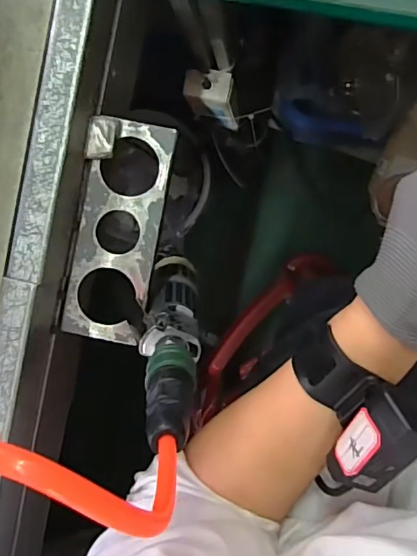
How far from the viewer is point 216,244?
103.0 centimetres

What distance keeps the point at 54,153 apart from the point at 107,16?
0.331ft

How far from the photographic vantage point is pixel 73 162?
1.061 ft

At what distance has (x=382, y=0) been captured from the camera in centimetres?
27.7

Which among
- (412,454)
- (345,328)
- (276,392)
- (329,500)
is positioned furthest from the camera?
(329,500)

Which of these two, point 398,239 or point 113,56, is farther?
point 113,56

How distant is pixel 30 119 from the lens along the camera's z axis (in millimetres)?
311

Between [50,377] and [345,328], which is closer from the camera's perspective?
[345,328]

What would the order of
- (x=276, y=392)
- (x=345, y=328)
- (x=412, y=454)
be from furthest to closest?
(x=276, y=392)
(x=345, y=328)
(x=412, y=454)

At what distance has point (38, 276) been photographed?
1.049 feet

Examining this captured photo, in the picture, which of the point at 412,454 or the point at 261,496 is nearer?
the point at 412,454

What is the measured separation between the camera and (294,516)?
0.37 meters

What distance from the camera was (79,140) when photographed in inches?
12.79

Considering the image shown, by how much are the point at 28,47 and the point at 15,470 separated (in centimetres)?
25.6

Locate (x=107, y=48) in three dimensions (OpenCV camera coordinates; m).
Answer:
(-0.069, -0.156, 0.335)

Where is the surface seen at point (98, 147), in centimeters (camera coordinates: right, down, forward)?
(-7.3, -8.7, 32.9)

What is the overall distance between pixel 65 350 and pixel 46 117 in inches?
7.06

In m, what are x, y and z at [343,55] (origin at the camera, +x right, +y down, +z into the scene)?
(0.188, -0.312, 0.684)

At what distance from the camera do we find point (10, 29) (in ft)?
1.00

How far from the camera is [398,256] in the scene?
0.865 feet

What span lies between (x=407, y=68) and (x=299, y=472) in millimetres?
465

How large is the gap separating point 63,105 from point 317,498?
1.036 ft

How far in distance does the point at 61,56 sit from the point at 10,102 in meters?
0.04
